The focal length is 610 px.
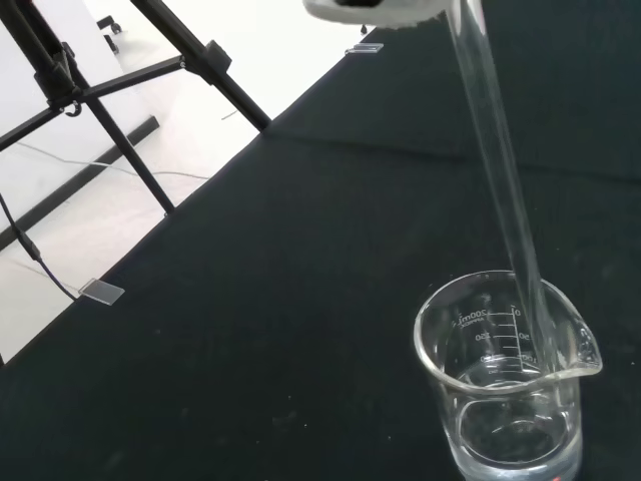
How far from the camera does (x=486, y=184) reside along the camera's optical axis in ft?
1.60

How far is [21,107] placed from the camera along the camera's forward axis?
209.6 cm

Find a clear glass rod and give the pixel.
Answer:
[502,170]

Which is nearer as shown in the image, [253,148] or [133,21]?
[253,148]

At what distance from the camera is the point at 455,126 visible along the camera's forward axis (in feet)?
1.85

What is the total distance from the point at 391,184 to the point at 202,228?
0.18m

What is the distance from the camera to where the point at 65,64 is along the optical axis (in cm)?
78.3

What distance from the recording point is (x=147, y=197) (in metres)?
2.21

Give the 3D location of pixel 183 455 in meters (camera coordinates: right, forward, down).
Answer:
(-0.086, 0.379, 0.132)

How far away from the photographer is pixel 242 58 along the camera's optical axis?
2.84 metres

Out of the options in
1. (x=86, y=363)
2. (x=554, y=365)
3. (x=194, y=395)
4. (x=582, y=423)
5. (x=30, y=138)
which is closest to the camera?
(x=554, y=365)

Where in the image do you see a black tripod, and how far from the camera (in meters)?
(111, 90), 0.700 meters

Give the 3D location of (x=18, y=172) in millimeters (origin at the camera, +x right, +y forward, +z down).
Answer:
(-1101, 2231, -249)

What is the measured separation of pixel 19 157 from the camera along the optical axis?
222.9cm

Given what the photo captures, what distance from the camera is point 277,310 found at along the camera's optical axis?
1.478ft

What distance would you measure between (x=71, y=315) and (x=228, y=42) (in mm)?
2755

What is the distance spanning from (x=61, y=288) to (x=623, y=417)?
1.85m

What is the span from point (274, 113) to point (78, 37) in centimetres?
83.0

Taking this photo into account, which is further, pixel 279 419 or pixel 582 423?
pixel 279 419
